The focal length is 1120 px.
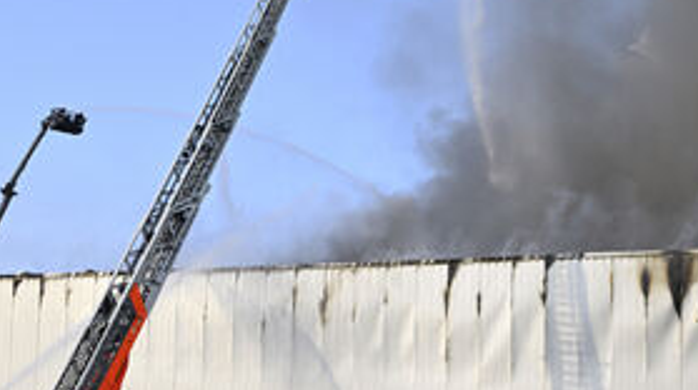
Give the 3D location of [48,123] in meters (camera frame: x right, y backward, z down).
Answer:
(-11.97, -48.35, -2.78)

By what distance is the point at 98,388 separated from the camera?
1044 inches

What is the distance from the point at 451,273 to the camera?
3495cm

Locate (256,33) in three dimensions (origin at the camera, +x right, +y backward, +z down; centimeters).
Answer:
(-232, -3037, -417)

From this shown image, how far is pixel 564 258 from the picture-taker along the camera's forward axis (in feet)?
110

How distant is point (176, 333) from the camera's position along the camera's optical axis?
3831cm

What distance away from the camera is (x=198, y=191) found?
29732 millimetres

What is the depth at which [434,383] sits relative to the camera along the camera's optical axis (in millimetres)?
34314

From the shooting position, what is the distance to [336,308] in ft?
119

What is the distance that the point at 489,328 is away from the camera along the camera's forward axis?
111ft

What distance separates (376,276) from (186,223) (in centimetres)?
836

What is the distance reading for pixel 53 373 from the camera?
130 feet

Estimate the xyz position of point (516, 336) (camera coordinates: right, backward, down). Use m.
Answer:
(5.07, -33.47, 4.29)

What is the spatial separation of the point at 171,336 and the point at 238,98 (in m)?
11.3
